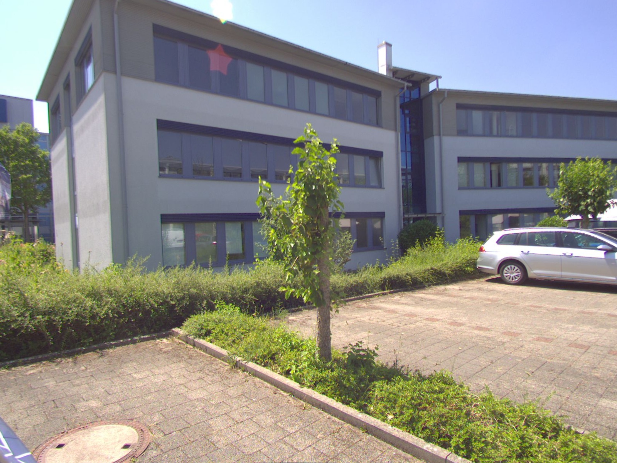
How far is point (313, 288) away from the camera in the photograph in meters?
7.53

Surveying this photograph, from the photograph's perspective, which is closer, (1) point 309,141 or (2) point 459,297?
(1) point 309,141

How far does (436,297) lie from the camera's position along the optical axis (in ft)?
27.2

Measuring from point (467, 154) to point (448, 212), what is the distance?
12.4 ft

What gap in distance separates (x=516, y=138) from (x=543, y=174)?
734 cm

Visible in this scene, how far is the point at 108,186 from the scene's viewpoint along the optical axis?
12.0 metres

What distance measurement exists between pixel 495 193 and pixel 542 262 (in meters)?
16.4

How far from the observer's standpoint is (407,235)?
19454 millimetres

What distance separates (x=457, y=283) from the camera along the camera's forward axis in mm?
10571

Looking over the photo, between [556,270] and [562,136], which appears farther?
[562,136]

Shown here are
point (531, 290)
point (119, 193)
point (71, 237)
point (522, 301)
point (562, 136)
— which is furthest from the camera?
point (562, 136)

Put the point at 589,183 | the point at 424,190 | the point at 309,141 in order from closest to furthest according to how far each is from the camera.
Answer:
1. the point at 309,141
2. the point at 589,183
3. the point at 424,190

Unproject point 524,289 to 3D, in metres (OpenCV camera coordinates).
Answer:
(5.17, 1.36, 9.39)

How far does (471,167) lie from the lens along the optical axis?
24243 millimetres

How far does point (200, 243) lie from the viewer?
14.3 metres

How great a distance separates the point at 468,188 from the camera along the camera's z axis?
2423cm

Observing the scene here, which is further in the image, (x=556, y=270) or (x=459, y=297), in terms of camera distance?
(x=556, y=270)

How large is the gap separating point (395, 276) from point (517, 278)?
3.52m

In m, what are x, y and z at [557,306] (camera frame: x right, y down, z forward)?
(4.60, 1.36, 7.26)

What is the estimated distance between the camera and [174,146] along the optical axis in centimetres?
1381

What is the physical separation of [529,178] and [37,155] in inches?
1625

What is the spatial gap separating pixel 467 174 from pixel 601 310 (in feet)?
61.3

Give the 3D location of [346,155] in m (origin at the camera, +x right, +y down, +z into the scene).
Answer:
(2.07, -3.99, 20.87)
